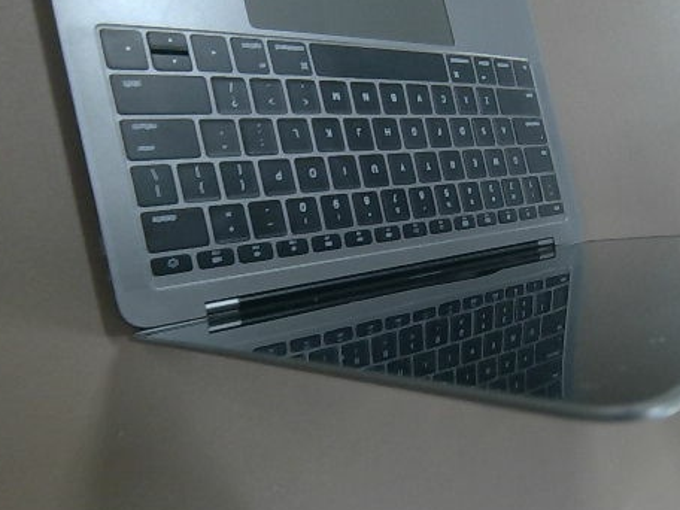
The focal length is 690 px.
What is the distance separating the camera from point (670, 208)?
0.536 meters

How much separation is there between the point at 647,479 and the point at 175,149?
374 mm

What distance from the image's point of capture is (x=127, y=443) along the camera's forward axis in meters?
0.264

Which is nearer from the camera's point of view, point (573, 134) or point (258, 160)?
point (258, 160)

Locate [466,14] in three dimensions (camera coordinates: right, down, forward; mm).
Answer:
(75, -143, 418)

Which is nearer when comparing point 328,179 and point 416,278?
point 328,179

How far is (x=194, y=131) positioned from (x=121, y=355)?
0.097m

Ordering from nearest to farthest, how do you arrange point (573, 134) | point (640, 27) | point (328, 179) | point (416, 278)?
point (328, 179) → point (416, 278) → point (573, 134) → point (640, 27)

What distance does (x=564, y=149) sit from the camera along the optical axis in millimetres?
467

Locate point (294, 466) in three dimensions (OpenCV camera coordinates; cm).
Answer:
(-2.0, 9.3, 30.2)

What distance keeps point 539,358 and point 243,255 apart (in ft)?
0.582

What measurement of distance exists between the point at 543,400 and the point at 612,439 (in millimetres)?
366

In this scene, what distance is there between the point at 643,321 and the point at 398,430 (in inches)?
7.49

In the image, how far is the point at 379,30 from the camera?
1.220 ft

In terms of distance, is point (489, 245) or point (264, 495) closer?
point (264, 495)

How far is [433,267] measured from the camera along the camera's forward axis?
362mm

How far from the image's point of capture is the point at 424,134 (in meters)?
0.375

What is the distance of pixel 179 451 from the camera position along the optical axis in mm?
274

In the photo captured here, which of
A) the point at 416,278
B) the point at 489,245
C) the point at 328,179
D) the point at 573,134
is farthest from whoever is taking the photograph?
the point at 573,134

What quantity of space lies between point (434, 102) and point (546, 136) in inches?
3.87

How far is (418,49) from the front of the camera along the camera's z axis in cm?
38.6

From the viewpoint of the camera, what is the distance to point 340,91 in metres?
0.348

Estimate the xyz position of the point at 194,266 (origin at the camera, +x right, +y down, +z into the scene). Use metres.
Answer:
(-0.059, 0.005, 0.285)
